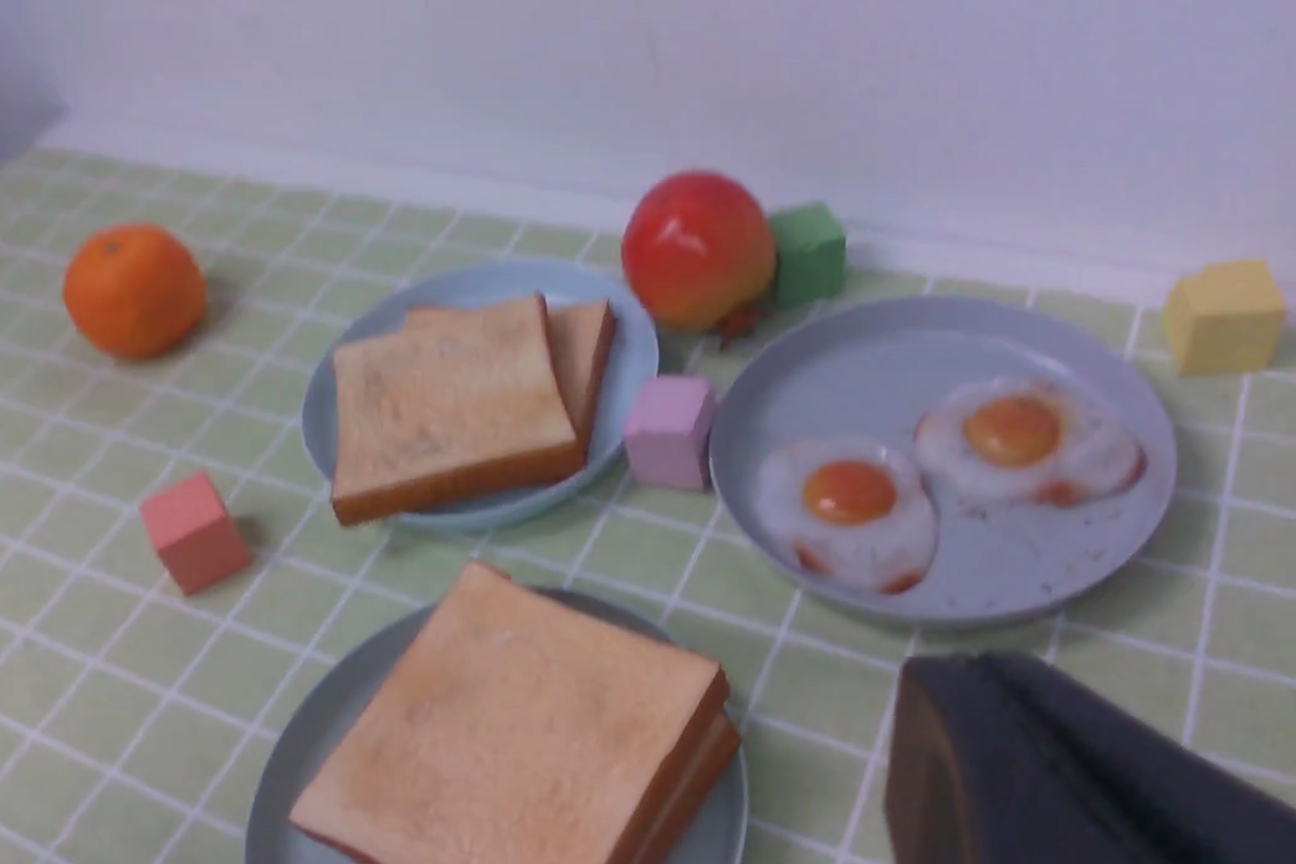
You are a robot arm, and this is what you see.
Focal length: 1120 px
> If a gripper is opened to exactly fit the plate at pixel (851, 374) and then used on the egg at pixel (845, 507), would the opening be too narrow or too wide?
Too wide.
> With a horizontal ruler's zero at the left edge of the photo, which has the larger reading, the toast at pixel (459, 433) or the egg at pixel (845, 507)?
The egg.
> Cutting a strip off one side of this photo to lose the toast but keep the egg at pixel (845, 507), which side should I cut, right or left?
Left.
> When sorting by increasing size, is it an error if the plate at pixel (851, 374) comes later than the egg at pixel (845, 507)?
No.
> In normalised coordinates running from -1 at the right edge to +1 at the left edge, is the plate at pixel (851, 374)'s horizontal coordinate negative or positive?
Negative.
